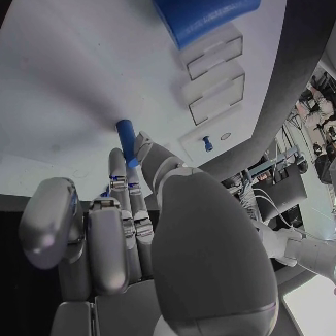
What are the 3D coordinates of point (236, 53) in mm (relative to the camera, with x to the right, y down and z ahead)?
(63, -88, 107)

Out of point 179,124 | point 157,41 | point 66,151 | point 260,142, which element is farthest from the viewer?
point 260,142

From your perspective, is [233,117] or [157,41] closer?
[157,41]

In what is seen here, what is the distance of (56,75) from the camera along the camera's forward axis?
7.7 cm

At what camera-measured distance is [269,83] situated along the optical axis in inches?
7.06

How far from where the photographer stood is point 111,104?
125 millimetres

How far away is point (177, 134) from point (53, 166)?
0.586ft

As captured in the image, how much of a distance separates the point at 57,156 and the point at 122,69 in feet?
0.359

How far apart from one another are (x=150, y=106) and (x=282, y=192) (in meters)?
1.624

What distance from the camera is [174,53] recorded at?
0.110 meters

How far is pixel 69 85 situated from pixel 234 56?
0.470 feet

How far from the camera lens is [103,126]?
14.0cm

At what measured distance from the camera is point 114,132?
15.6 cm

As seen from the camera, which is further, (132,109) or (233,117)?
(233,117)

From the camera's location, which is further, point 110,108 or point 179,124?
point 179,124

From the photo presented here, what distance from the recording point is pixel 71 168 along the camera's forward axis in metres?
0.166

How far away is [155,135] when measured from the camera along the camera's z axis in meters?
0.195

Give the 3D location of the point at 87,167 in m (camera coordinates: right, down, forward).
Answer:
(-0.116, -0.004, 0.184)

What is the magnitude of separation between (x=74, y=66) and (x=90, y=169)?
0.135m

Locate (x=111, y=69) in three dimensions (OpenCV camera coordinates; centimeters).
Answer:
(-4.4, -6.6, 9.9)

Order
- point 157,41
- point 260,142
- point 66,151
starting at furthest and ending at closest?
point 260,142 > point 66,151 > point 157,41

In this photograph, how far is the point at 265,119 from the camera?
0.926 feet

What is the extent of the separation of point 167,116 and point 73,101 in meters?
0.107
